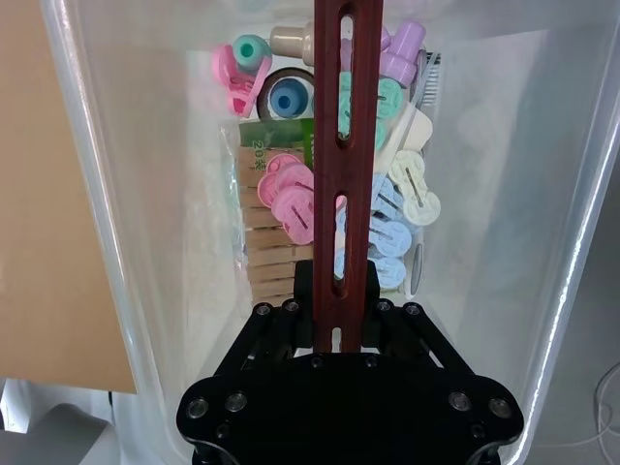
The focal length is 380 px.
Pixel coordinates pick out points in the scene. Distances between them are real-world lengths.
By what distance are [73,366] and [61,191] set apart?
0.237 meters

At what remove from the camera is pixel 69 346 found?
0.488m

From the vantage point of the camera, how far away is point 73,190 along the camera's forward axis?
0.425m

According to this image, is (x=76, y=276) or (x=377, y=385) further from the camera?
(x=76, y=276)

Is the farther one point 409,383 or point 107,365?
point 107,365

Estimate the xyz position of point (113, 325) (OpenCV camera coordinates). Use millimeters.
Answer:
(-247, 116, 479)

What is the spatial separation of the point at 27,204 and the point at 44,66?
0.155 m

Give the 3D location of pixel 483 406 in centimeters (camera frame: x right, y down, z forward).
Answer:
(5.0, 4.9, 10.6)

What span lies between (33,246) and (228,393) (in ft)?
1.486

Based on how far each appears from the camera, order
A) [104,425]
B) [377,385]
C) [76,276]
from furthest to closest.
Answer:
1. [104,425]
2. [76,276]
3. [377,385]

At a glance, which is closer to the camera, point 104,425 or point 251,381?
point 251,381

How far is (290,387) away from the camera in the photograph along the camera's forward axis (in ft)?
0.371

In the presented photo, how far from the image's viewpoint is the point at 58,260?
452 millimetres

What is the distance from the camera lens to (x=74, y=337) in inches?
19.08

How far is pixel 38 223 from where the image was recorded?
43.8cm

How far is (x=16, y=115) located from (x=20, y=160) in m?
0.048

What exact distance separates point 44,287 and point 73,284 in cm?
3.7

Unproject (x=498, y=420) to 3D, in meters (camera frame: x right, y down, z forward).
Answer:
(0.052, 0.051, 0.102)

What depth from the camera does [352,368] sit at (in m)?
0.119

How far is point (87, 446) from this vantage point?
523 millimetres

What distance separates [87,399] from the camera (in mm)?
639

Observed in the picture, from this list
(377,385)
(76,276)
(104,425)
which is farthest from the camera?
(104,425)

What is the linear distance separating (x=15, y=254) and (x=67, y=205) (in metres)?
0.096
